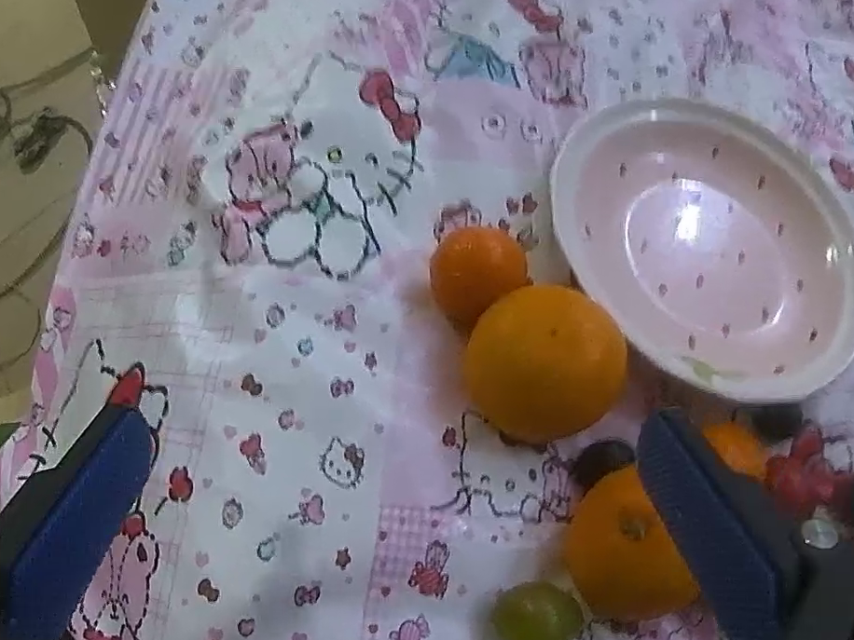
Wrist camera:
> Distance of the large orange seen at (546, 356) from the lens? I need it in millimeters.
205
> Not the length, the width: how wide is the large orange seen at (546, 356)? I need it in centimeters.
6.3
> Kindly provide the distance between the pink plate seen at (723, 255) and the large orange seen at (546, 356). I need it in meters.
0.158
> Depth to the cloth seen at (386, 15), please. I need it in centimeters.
35.3
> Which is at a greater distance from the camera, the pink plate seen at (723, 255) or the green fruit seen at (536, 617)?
pink plate
